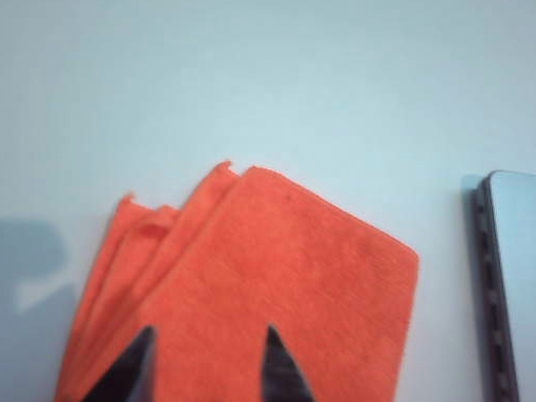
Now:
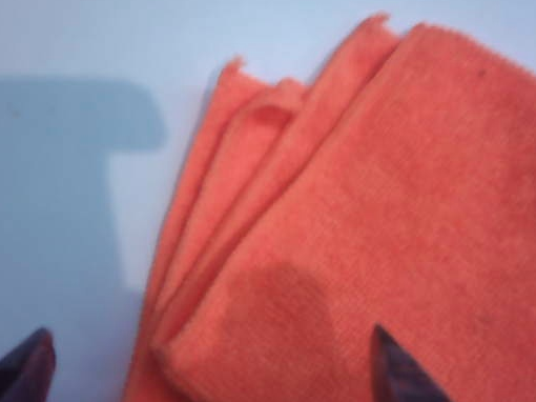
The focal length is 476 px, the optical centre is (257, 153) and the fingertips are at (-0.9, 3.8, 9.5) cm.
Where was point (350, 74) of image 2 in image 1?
[206, 201]
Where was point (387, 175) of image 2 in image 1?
[227, 267]
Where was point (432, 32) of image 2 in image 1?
[258, 172]
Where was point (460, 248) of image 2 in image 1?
[274, 314]
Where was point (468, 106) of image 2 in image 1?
[279, 219]
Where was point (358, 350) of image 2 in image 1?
[206, 391]
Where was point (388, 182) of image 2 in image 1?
[228, 272]
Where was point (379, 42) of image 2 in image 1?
[225, 180]
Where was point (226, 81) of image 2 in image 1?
[123, 209]
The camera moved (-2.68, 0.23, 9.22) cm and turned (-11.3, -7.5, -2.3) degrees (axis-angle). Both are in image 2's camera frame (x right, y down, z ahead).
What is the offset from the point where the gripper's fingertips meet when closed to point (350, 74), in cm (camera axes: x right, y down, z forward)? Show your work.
In image 1: (206, 201)
Lens distortion: small
Without the rotation = (206, 201) rotated by (11.3, 7.5, 2.3) degrees = (269, 106)
Parallax in x = 269 - 350 = -81 px
Pixels from centre = 269 - 257 = 12 px
Depth = (focal length * move right - pixels from centre * move ahead) / parallax = (476 * (-2.68) - 12 * 9.22) / (-81) = (-1275.68 - 110.64) / (-81) = -1386.32 / (-81) = 17.1 cm
Right of the camera = (x - centre x) * depth / focal length = (350 - 257) * 17.1 / 476 = 3.3 cm
Down from the camera = (y - centre y) * depth / focal length = (74 - 153) * 17.1 / 476 = -2.8 cm
From the fingertips = (right, down, depth) - fingertips = (3.3, -2.8, 17.1) - (-0.9, 3.8, 9.5) = (4.2, -6.6, 7.6) cm
Between the fingers? no
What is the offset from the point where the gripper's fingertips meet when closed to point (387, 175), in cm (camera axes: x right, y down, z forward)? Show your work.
In image 1: (227, 267)
Lens distortion: small
Without the rotation = (227, 267) rotated by (11.3, 7.5, 2.3) degrees = (287, 171)
Parallax in x = 287 - 387 = -100 px
Pixels from centre = 287 - 257 = 30 px
Depth = (focal length * move right - pixels from centre * move ahead) / parallax = (476 * (-2.68) - 30 * 9.22) / (-100) = (-1275.68 - 276.6) / (-100) = -1552.28 / (-100) = 15.5 cm
Right of the camera = (x - centre x) * depth / focal length = (387 - 257) * 15.5 / 476 = 4.2 cm
Down from the camera = (y - centre y) * depth / focal length = (175 - 153) * 15.5 / 476 = 0.7 cm
From the fingertips = (right, down, depth) - fingertips = (4.2, 0.7, 15.5) - (-0.9, 3.8, 9.5) = (5.1, -3.1, 6.0) cm
Between the fingers? no
